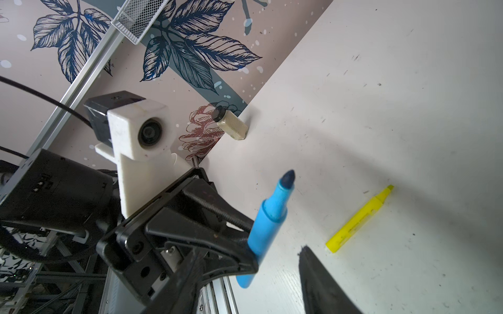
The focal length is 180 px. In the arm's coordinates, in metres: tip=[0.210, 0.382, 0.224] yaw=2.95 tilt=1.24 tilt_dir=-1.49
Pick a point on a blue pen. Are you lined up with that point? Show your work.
Blue pen: at (271, 215)
Spot straight below the gripper: (348, 283)
Gap right in the picture ≈ 0.020 m (as if seen from straight overhead; perspective puts the point's pixel left of the landing spot)
Gap up in the picture ≈ 0.013 m
Picture right, in the arm's axes = (cos(yaw), sin(yaw)) = (cos(2.95), sin(2.95)) = (-0.982, 0.190)
Picture up, in the arm's axes = (-sin(yaw), cos(yaw)) = (-0.190, -0.982)
Move = gap right * picture right + gap up * picture up = 0.020 * (-0.982, 0.190) + 0.013 * (-0.190, -0.982) = (-0.022, -0.009) m
Target = tip + move = (0.210, 0.382) + (-0.022, -0.009) = (0.188, 0.373) m
Distance to move = sqrt((-0.022)^2 + (-0.009)^2) = 0.024 m
Lined up (within 0.02 m)? 0.024 >= 0.02, so no
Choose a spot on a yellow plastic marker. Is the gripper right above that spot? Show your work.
Yellow plastic marker: at (369, 209)
Spot straight below the gripper: (348, 283)
Gap right in the picture ≈ 0.055 m
Gap up in the picture ≈ 0.074 m
Picture right, in the arm's axes = (cos(yaw), sin(yaw)) = (cos(2.95), sin(2.95)) = (-0.982, 0.190)
Picture up, in the arm's axes = (-sin(yaw), cos(yaw)) = (-0.190, -0.982)
Move = gap right * picture right + gap up * picture up = 0.055 * (-0.982, 0.190) + 0.074 * (-0.190, -0.982) = (-0.068, -0.062) m
Target = tip + move = (0.210, 0.382) + (-0.068, -0.062) = (0.142, 0.320) m
Distance to move = sqrt((-0.068)^2 + (-0.062)^2) = 0.092 m
Lined up (within 0.02 m)? 0.092 >= 0.02, so no
